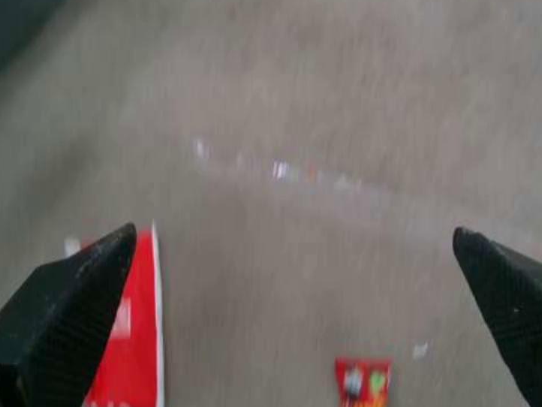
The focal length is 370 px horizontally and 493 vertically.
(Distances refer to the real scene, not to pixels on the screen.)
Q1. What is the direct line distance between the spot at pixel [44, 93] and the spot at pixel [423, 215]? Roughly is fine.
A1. Around 22 inches, point to point.

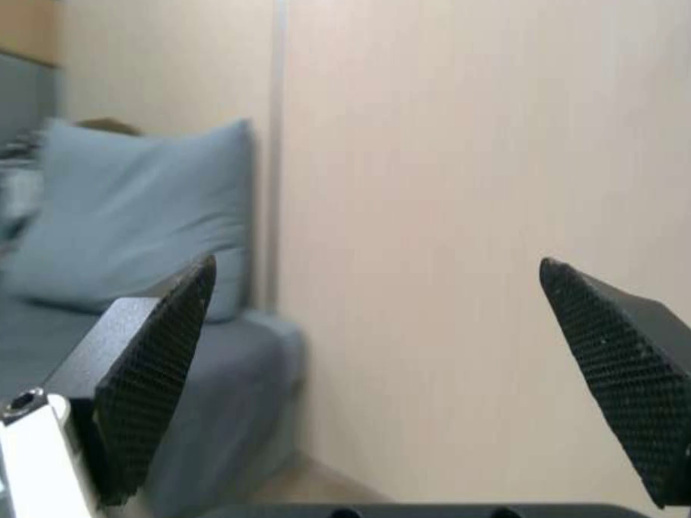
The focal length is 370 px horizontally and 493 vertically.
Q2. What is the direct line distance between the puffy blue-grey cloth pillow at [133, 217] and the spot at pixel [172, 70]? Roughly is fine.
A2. Around 17 inches, point to point.

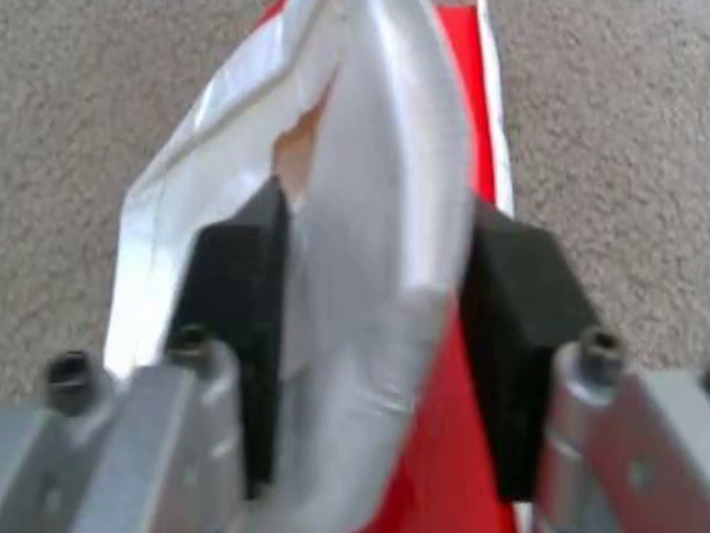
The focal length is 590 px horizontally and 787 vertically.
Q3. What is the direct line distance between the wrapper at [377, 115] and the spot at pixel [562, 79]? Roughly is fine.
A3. Around 4 inches, point to point.

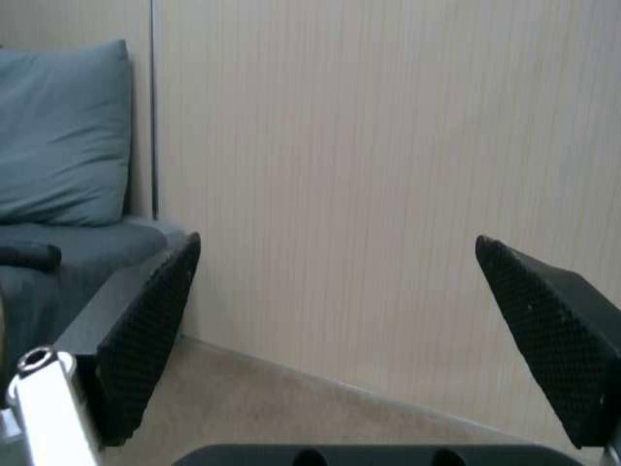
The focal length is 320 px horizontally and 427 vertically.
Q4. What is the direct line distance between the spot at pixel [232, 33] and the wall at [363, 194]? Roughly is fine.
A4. Around 19 inches, point to point.

